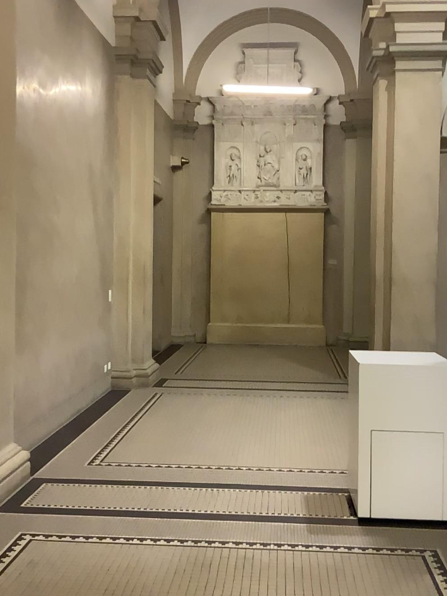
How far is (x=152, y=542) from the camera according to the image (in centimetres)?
419

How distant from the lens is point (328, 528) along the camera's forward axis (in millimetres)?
4433

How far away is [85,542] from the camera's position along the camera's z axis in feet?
13.7

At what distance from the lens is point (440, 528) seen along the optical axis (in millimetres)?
4500

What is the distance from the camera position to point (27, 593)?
11.7 ft

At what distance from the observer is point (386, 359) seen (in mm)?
4658

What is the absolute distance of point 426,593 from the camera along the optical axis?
359 centimetres

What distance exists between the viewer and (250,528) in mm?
4397
